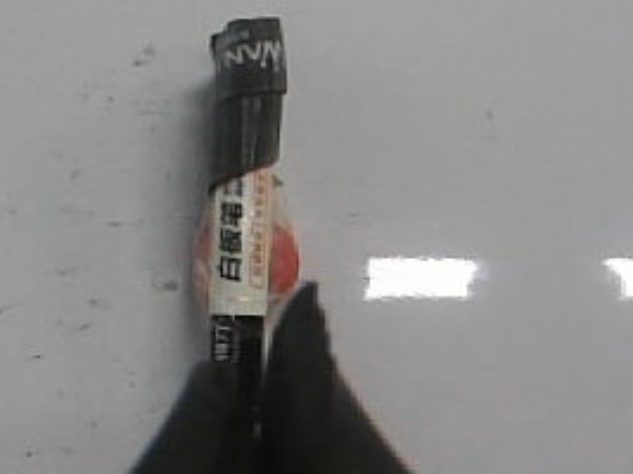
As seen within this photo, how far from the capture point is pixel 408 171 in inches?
13.31

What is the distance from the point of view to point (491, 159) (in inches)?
13.34

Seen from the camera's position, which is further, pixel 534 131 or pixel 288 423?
pixel 534 131

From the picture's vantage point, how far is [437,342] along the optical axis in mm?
331

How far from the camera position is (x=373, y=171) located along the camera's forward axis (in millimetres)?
338

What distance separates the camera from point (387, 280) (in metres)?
0.33

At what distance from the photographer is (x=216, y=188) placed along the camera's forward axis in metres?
0.31

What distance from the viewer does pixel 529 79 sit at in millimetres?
342

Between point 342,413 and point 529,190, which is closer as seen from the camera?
point 342,413

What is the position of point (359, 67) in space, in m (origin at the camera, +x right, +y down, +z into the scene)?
(0.013, -0.050, 0.342)

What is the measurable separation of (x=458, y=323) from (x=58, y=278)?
115 millimetres

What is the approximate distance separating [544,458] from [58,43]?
18.3 centimetres

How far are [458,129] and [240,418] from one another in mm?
237

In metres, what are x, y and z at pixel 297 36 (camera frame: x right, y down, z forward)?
(-0.006, -0.060, 0.343)

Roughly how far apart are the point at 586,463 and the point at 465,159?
0.09m

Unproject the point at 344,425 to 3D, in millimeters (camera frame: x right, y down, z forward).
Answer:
(3, 17, 105)

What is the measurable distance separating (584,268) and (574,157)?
1.27 inches

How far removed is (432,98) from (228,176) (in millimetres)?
72

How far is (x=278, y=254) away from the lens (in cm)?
32.0

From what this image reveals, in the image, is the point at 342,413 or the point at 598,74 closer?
the point at 342,413

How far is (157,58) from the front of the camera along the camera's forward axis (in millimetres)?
341
